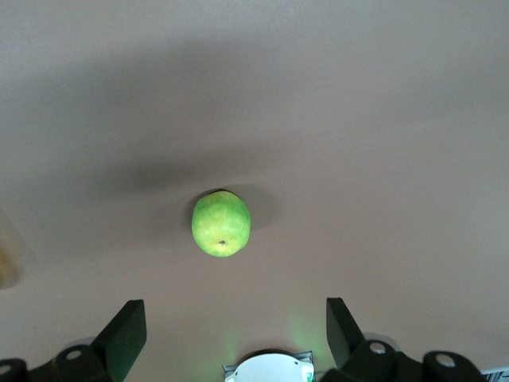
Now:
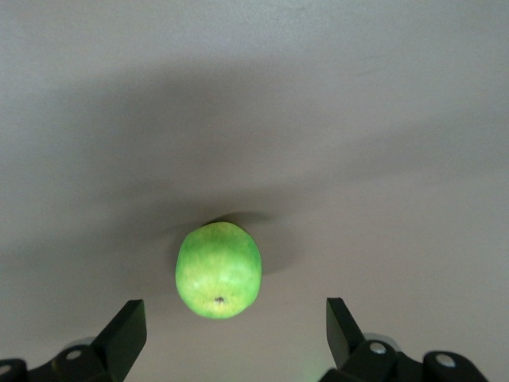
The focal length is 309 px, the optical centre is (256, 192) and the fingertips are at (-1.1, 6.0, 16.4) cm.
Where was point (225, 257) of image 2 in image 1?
[226, 213]
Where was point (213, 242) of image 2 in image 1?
[217, 204]
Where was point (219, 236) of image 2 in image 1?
[221, 200]
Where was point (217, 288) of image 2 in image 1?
[221, 234]
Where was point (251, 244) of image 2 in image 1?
[243, 206]
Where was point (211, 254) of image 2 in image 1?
[216, 211]
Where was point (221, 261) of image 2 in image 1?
[223, 216]
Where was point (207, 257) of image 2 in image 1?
[213, 214]
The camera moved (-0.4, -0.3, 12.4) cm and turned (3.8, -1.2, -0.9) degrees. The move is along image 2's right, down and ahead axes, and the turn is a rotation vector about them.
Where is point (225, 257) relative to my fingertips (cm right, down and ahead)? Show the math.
In image 1: (226, 213)
Lens distortion: small
Corrected for the turn = (226, 213) rotated by (-3.8, 1.2, 0.9) degrees = (232, 233)
Shift in y = 233 - 257 = -24 px
Pixels from centre = 233 - 192 = 41 px
Depth = (focal length × move down - pixels from centre × move ahead) / shift = (309 × (-0.3) - 41 × 12.4) / (-24) = (-92.7 - 508.4) / (-24) = -601.1 / (-24) = 25.0 cm
Right of the camera = (x - centre x) × depth / focal length = (225 - 256) × 25.0 / 309 = -2.5 cm
Down from the camera = (y - centre y) × depth / focal length = (257 - 192) × 25.0 / 309 = 5.3 cm
Offset = (right, down, depth) - fingertips = (-2.5, 5.3, 25.0) - (-1.1, 6.0, 16.4) = (-1.4, -0.7, 8.6) cm
Between the fingers? no
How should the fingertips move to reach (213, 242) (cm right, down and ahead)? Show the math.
In image 1: (217, 204)
Lens distortion: small
Corrected for the turn = (217, 204) rotated by (-3.8, 1.2, 0.9) degrees = (223, 224)
Shift in y = 224 - 242 = -18 px
Pixels from centre = 224 - 192 = 32 px
Depth = (focal length × move down - pixels from centre × move ahead) / shift = (309 × (-0.3) - 32 × 12.4) / (-18) = (-92.7 - 396.8) / (-18) = -489.5 / (-18) = 27.2 cm
Right of the camera = (x - centre x) × depth / focal length = (213 - 256) × 27.2 / 309 = -3.8 cm
Down from the camera = (y - centre y) × depth / focal length = (242 - 192) × 27.2 / 309 = 4.4 cm
Offset = (right, down, depth) - fingertips = (-3.8, 4.4, 27.2) - (-1.1, 6.0, 16.4) = (-2.7, -1.6, 10.8) cm
Between the fingers? no
